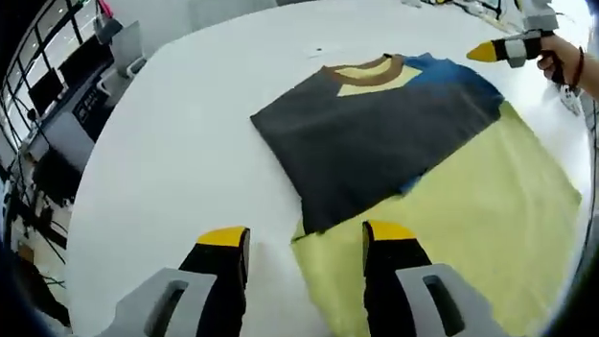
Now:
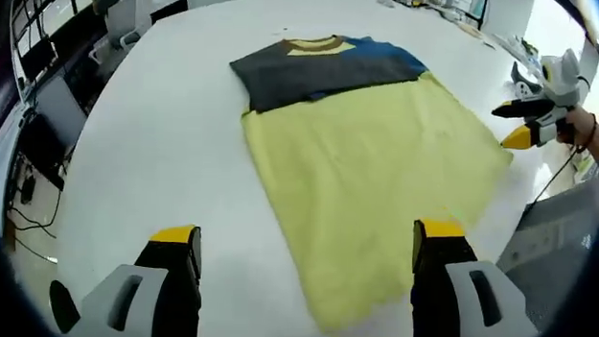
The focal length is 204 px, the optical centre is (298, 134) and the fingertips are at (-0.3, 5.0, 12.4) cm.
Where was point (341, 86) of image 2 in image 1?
[436, 157]
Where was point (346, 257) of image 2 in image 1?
out of view
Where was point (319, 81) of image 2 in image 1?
[404, 148]
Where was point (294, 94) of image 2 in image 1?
[374, 182]
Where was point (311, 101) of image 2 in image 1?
[400, 194]
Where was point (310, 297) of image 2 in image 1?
out of view
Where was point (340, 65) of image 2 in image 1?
[418, 111]
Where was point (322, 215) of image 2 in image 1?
out of view
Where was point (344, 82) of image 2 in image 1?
[436, 144]
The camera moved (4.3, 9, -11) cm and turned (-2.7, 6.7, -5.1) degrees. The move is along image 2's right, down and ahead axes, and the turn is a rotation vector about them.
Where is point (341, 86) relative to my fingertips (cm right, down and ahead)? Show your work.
Match in image 1: (436, 157)
Lens distortion: too large to triangulate
Depth by eye ≈ 27.7 cm
Right of the camera ≈ 6.0 cm
Down from the camera ≈ -6.7 cm
Offset = (right, down, depth) − fingertips = (6.0, -6.7, 27.7) − (-0.3, 5.0, 12.4) = (6.3, -11.7, 15.3) cm
Is that point where the fingertips would close? no
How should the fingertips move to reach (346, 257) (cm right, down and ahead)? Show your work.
Match in image 1: out of view, so can't triangulate
Depth by eye ≈ 13.8 cm
Right of the camera ≈ 3.8 cm
Down from the camera ≈ 9.8 cm
Offset = (right, down, depth) − fingertips = (3.8, 9.8, 13.8) − (-0.3, 5.0, 12.4) = (4.1, 4.8, 1.4) cm
Is that point where the fingertips would close? no
